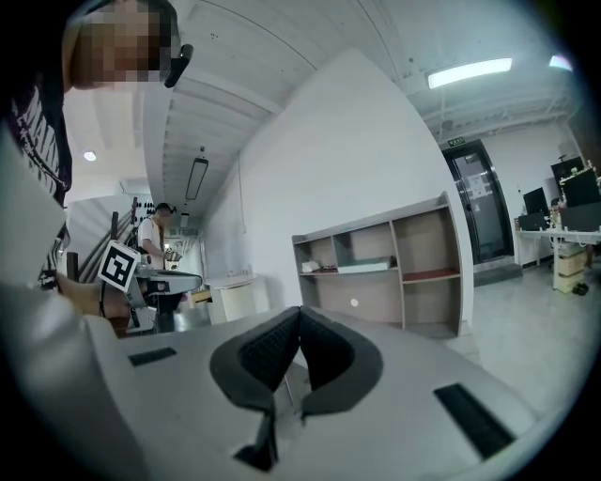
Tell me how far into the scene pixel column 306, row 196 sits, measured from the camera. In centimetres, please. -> 102.7 cm
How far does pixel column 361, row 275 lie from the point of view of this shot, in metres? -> 0.776 m
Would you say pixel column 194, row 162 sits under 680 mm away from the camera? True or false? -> false
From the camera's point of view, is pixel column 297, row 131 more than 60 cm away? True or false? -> true
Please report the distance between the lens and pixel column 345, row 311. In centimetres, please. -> 84.7 cm
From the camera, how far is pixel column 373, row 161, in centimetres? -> 68.5 cm
